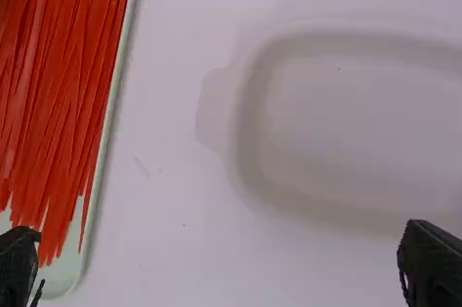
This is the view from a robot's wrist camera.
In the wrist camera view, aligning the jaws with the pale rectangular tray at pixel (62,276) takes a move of 13.7 cm to the left and 20.5 cm down.
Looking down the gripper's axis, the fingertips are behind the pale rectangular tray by 16.1 cm.
